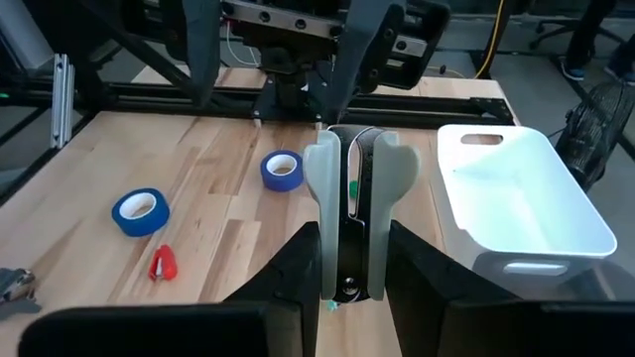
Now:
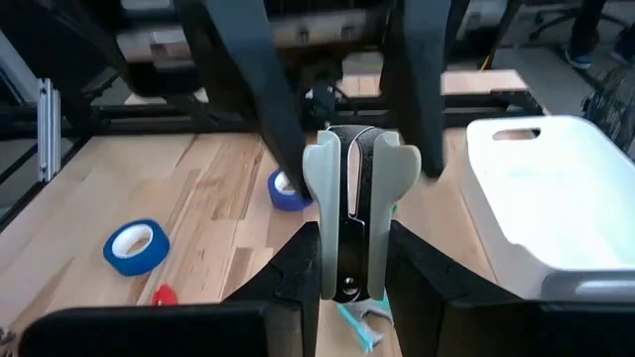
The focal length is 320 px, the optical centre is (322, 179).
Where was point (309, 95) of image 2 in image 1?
[304, 89]
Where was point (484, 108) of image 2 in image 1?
[461, 113]
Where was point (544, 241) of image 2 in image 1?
[493, 232]
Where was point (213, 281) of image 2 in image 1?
[206, 245]
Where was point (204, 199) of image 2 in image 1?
[203, 175]
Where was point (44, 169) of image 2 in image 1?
[56, 136]
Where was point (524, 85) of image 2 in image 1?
[501, 95]
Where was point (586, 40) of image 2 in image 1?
[583, 53]
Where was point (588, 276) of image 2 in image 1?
[516, 257]
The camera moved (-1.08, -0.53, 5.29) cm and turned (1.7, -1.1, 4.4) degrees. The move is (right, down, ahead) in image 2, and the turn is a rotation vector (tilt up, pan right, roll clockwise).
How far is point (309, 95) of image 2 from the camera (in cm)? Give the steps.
Same point in image 1: (304, 89)
Lens distortion: small
Corrected for the turn = (304, 89) rotated by (-1.7, 1.1, -4.4) degrees = (304, 101)
Shift in y = 101 − 95 = 6 px, too small to triangulate
Depth by eye ≈ 51.9 cm
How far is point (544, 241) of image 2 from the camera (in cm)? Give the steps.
Same point in image 1: (493, 232)
Lens distortion: small
Corrected for the turn = (493, 232) rotated by (-1.7, 1.1, -4.4) degrees = (506, 229)
Shift in x = 506 − 544 = -38 px
Pixels from centre = 506 − 322 = 184 px
Depth = (focal length × move right − pixels from centre × move ahead) ÷ shift = (320 × (-1.08) − 184 × 5.29) ÷ (-38) = (-345.6 − 973.36) ÷ (-38) = -1318.96 ÷ (-38) = 34.7 cm
